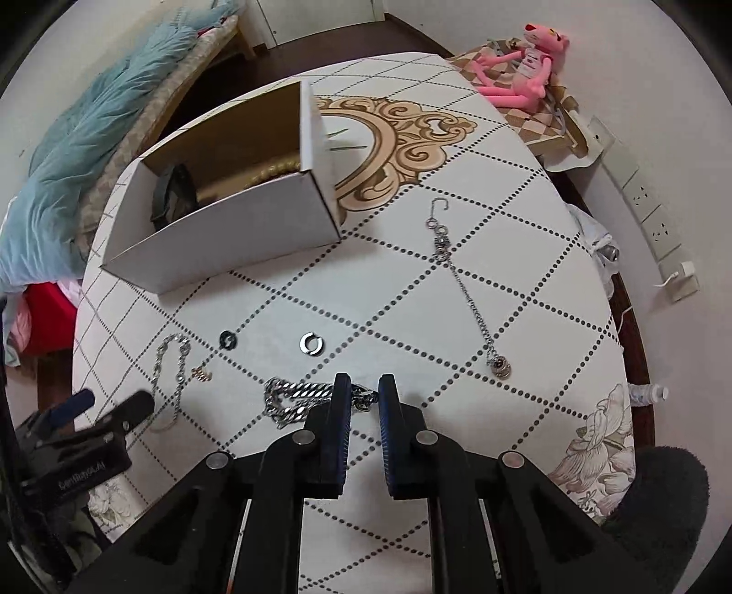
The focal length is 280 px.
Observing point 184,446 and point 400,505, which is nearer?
point 400,505

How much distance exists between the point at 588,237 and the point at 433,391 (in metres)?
0.539

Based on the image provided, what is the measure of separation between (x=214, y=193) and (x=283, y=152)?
0.254ft

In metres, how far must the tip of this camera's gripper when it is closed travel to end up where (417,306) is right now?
0.062

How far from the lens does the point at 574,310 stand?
0.483 ft

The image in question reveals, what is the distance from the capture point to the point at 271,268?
192mm

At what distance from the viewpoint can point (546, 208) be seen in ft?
0.561

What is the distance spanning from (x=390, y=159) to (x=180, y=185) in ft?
0.594

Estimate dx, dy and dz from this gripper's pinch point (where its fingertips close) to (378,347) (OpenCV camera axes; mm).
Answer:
(8, -15, 34)

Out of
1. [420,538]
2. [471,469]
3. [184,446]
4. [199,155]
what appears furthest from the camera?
[199,155]

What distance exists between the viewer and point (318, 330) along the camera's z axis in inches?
6.80

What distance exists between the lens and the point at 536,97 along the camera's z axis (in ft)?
1.489

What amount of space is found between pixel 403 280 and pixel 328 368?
0.229 ft

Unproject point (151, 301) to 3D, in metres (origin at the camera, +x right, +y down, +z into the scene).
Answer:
(-0.197, -0.008, 0.207)

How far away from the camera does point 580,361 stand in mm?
138

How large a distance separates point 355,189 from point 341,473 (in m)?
0.191

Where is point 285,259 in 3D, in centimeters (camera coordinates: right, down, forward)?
(-5.5, -3.6, 19.2)

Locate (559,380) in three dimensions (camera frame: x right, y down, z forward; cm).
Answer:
(11.9, 4.2, 13.8)

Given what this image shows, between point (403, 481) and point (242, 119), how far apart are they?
26.1 cm

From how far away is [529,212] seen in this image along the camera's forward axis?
173 mm

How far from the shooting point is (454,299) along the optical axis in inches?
6.47

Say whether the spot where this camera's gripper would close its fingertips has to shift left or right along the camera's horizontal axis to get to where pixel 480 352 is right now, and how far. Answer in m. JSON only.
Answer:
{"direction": "right", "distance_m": 0.066}

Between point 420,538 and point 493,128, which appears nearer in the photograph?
point 420,538

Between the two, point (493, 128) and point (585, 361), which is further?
point (493, 128)

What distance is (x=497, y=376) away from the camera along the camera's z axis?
14.6 centimetres

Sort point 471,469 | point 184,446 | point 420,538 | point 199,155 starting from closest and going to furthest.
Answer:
point 471,469 < point 420,538 < point 184,446 < point 199,155

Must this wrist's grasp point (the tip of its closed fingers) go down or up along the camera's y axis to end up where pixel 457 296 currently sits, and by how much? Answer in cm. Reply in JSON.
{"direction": "up", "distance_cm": 4.5}
